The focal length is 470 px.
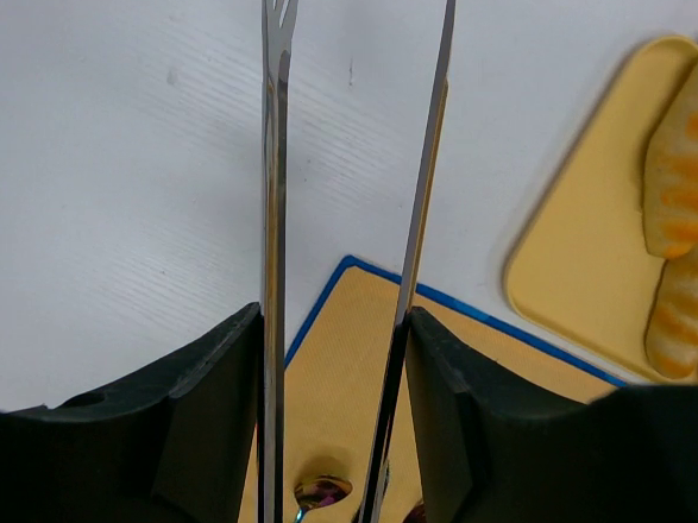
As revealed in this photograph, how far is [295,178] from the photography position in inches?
11.81

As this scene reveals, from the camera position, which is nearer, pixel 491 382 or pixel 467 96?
pixel 491 382

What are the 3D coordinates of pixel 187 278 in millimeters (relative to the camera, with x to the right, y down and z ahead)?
(-106, 11, 305)

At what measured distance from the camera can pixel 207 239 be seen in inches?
11.84

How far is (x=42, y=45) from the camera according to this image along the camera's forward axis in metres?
0.26

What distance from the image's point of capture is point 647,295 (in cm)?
36.3

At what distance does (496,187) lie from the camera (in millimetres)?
323

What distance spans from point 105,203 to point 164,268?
53 mm

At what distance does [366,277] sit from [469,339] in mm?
94

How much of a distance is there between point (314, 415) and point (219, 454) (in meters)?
0.25

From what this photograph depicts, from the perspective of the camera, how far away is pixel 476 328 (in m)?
0.35

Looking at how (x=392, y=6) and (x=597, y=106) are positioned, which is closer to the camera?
(x=392, y=6)

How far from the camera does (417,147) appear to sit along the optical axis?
0.31 meters

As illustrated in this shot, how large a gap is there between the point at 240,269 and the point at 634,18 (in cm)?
31.5

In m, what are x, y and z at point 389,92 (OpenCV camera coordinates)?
(0.026, -0.108, 0.296)

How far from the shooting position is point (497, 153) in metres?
0.32

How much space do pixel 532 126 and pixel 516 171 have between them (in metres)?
0.03

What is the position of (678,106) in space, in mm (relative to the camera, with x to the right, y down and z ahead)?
(220, -104, 304)

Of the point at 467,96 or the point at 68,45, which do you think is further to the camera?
the point at 467,96

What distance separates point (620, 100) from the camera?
318 mm

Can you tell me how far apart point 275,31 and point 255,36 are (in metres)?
0.01

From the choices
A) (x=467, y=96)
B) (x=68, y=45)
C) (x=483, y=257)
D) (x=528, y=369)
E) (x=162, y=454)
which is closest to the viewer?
(x=162, y=454)

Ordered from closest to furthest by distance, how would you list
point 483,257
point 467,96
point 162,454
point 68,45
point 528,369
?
point 162,454 < point 68,45 < point 467,96 < point 483,257 < point 528,369
